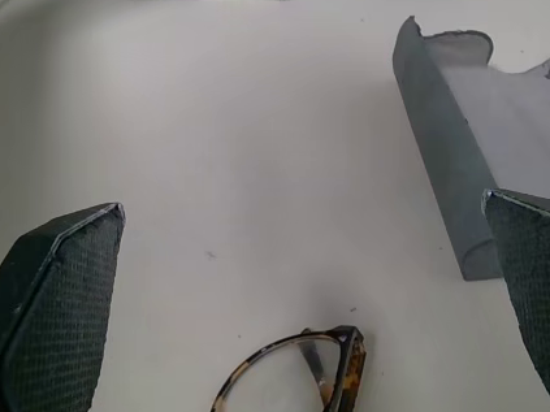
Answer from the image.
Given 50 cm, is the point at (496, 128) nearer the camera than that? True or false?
True
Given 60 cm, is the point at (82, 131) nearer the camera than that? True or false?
True
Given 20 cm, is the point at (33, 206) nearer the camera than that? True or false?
False
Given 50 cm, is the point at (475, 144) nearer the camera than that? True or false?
True
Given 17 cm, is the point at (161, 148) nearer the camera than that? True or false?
False
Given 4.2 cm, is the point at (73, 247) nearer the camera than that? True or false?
False
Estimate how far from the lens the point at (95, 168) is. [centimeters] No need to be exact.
~26 cm
